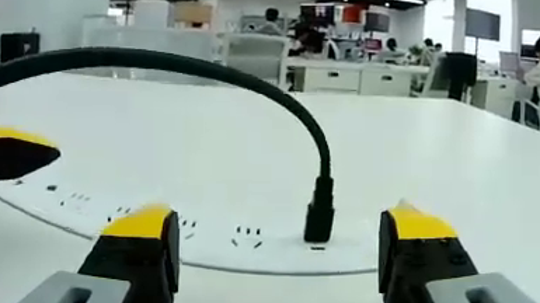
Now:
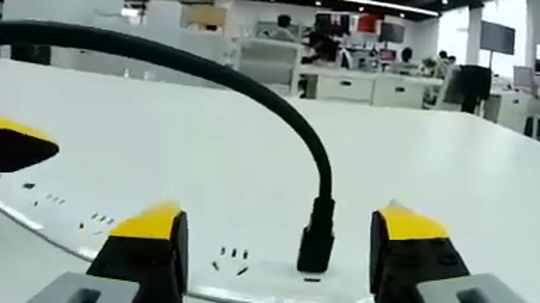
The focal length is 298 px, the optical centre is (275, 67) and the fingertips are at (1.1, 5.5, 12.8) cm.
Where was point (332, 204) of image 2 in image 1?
[331, 181]
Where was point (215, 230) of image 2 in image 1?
[228, 213]
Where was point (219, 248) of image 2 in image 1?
[235, 228]
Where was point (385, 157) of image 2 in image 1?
[377, 143]
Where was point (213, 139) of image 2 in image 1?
[216, 133]
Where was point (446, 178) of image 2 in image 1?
[436, 162]
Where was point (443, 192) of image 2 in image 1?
[434, 174]
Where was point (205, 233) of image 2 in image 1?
[220, 216]
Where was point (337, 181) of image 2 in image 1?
[334, 165]
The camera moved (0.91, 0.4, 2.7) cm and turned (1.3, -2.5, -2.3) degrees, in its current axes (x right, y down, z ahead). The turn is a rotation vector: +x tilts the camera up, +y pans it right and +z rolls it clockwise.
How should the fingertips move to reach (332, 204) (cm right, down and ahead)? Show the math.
Match in image 1: (331, 181)
Lens distortion: too large to triangulate
Estimated depth: about 13.1 cm
Right of the camera: about 2.8 cm
Down from the camera: about 6.6 cm
Offset = (right, down, depth) - fingertips = (2.8, 6.6, 13.1) - (1.1, 5.5, 12.8) = (1.7, 1.1, 0.3) cm
Between the fingers? maybe
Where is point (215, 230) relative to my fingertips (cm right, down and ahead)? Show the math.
Match in image 1: (228, 213)
Lens distortion: too large to triangulate
Estimated depth: about 16.9 cm
Right of the camera: about -3.9 cm
Down from the camera: about 10.5 cm
Offset = (right, down, depth) - fingertips = (-3.9, 10.5, 16.9) - (1.1, 5.5, 12.8) = (-5.0, 5.0, 4.1) cm
Between the fingers? no
